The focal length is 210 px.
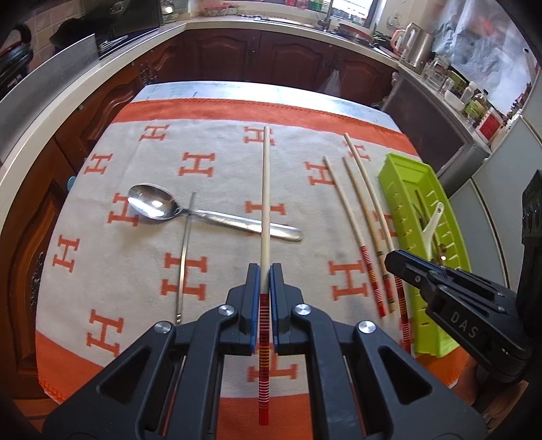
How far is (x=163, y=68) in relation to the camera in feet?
1.907

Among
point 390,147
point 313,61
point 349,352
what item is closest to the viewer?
point 349,352

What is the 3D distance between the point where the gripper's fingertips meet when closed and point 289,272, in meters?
0.083

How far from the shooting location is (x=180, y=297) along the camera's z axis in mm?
176

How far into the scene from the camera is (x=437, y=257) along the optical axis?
0.231m

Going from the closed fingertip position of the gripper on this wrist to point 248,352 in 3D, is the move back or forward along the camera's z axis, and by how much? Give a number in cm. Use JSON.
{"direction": "back", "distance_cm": 6.4}

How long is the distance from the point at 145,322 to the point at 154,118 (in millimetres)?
324

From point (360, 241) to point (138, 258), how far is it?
254 millimetres

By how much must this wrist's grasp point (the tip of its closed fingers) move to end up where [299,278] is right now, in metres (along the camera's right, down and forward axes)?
(0.035, 0.032, 0.073)

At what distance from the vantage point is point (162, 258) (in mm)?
193

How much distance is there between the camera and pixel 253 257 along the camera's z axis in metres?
0.209

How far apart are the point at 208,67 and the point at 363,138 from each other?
0.856m

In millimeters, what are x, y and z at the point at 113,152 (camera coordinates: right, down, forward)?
(-241, -97, 256)

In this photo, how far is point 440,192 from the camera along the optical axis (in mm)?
262

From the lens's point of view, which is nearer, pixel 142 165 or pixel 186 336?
pixel 186 336

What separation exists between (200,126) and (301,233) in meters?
0.231

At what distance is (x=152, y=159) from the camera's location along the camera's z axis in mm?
257

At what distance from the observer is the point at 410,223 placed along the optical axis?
223 mm

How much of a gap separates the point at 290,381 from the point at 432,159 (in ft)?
2.895

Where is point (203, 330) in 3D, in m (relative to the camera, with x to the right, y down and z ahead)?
(-0.023, 0.044, 0.066)

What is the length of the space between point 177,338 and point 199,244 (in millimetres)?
148

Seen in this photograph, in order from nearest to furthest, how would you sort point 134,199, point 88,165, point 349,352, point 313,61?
point 349,352 → point 134,199 → point 88,165 → point 313,61

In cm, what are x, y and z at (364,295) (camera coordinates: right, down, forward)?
(11.1, 9.2, 20.0)

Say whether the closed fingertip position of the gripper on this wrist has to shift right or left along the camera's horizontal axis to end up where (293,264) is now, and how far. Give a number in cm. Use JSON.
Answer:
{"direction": "right", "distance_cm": 2.9}

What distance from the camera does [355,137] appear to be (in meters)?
0.356

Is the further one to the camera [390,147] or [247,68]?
[247,68]

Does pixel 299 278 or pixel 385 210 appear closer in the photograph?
pixel 299 278
